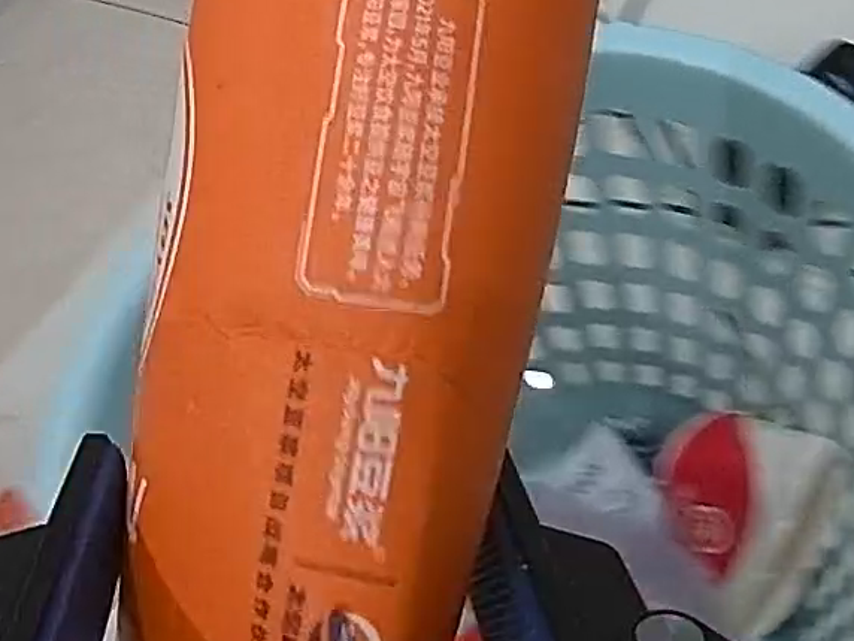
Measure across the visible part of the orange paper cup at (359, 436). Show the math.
Real size: about 4.1 cm
Edges: (131, 402), (504, 459)
Size in pixels = sqrt((504 - 131)^2 + (459 - 402)^2) = 377 px
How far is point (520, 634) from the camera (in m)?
0.083
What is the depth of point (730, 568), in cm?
31.1
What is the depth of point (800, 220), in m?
0.254
